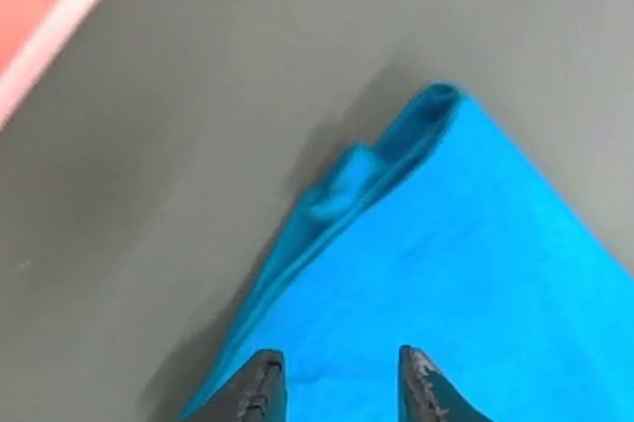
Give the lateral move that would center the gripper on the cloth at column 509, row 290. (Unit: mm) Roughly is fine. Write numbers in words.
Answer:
Right by sixty-four millimetres.
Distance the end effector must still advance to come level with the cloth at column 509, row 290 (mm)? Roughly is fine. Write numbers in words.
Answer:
Eighty-nine millimetres.
